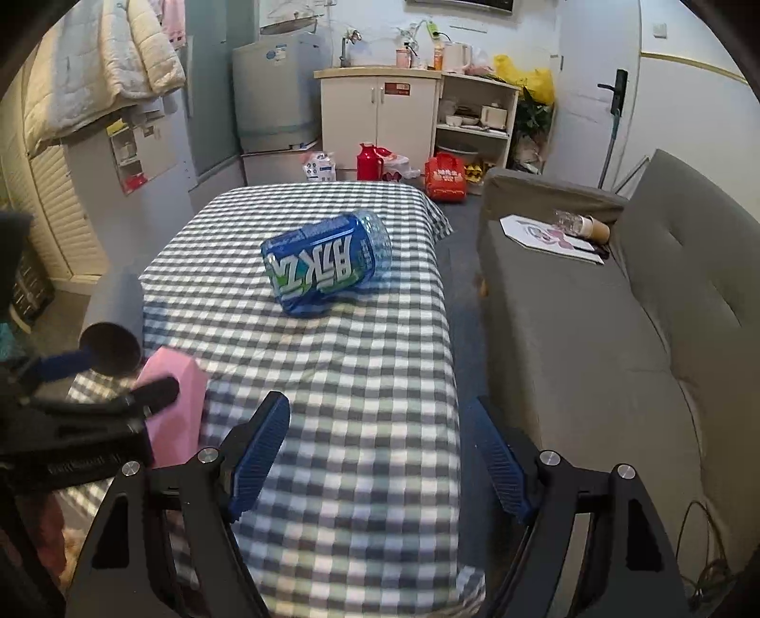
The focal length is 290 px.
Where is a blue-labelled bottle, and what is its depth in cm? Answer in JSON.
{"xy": [312, 262], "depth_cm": 23.3}
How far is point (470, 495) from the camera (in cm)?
59.3
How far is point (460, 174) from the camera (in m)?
1.53
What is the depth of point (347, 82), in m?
1.31
